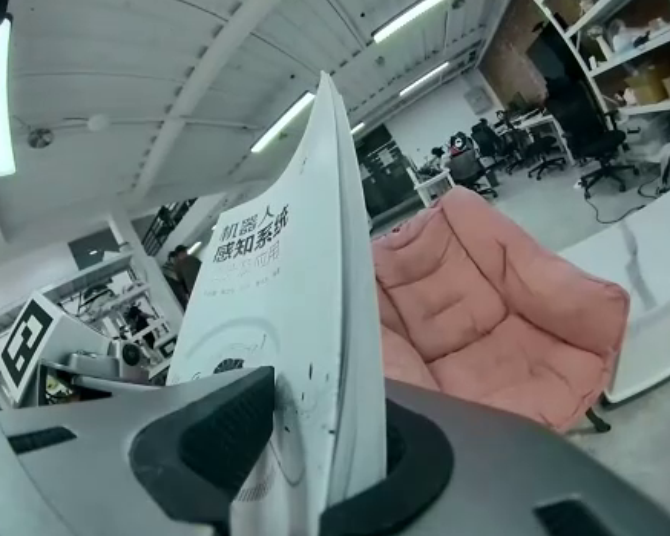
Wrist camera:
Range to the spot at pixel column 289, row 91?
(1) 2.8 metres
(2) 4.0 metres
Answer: 1
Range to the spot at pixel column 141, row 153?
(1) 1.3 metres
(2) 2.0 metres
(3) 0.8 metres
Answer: 2
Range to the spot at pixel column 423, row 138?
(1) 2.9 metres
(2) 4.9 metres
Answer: 2
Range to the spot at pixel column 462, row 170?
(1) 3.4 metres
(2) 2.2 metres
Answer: 1
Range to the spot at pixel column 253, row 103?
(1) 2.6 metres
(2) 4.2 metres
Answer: 1
